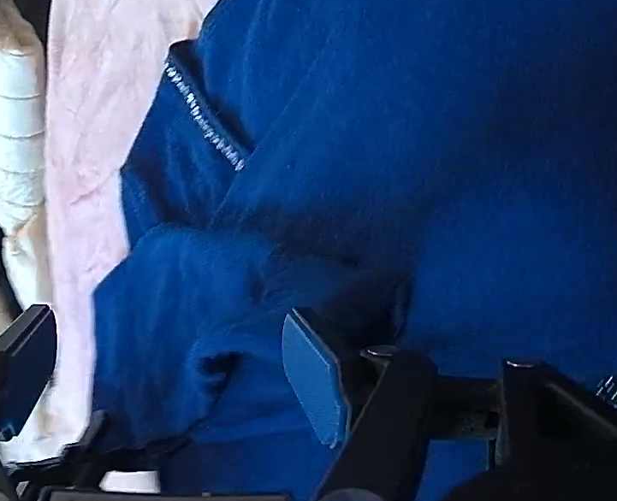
**distance from camera to the spot at 436,161?
(A) 0.028 meters
(B) 0.170 meters
(C) 0.051 meters
(D) 0.093 meters**
B

**distance from camera to the spot at 211,132?
(A) 0.561 meters
(B) 0.288 meters**
B

**distance from camera to the spot at 519,180?
(A) 0.148 meters
(B) 0.316 meters
(C) 0.677 meters**
A

